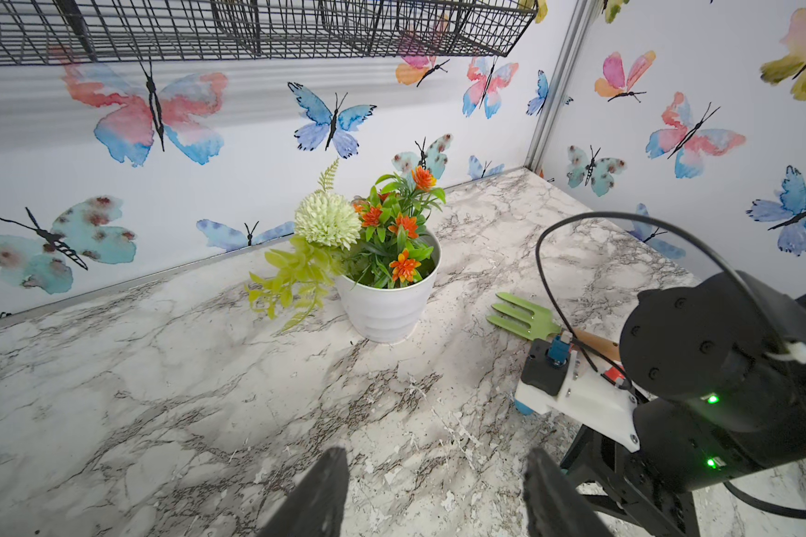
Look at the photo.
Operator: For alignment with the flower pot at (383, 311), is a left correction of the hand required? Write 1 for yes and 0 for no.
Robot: 1
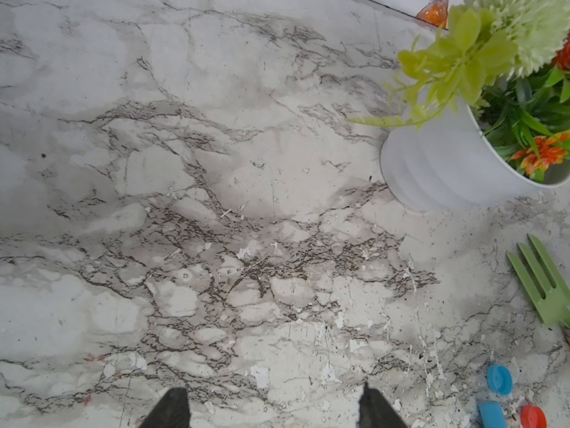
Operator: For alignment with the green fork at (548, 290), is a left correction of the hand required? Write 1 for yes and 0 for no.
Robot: 0
